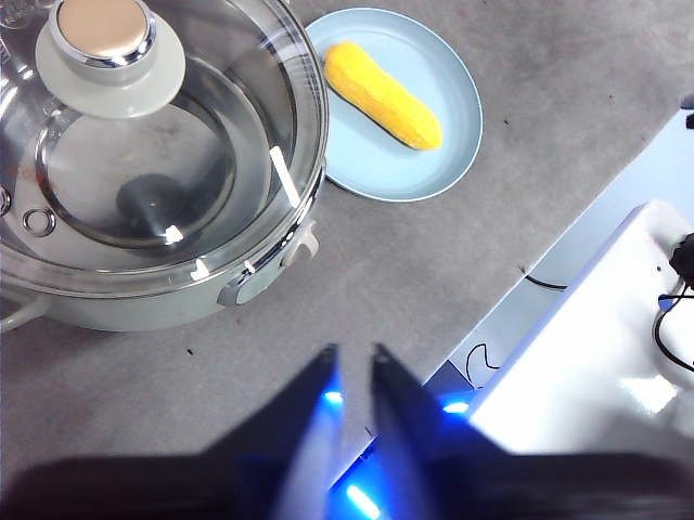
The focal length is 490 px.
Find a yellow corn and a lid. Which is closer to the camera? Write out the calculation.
Yellow corn: at (358, 78), depth ~ 45.1 cm
Lid: at (163, 121), depth ~ 36.5 cm
Compare the depths: 36.5 < 45.1
Closer: lid
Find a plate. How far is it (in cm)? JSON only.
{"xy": [372, 165], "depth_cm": 46.4}
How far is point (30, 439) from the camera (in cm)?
34.4
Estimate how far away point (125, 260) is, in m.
0.328
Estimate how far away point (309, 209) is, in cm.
31.1
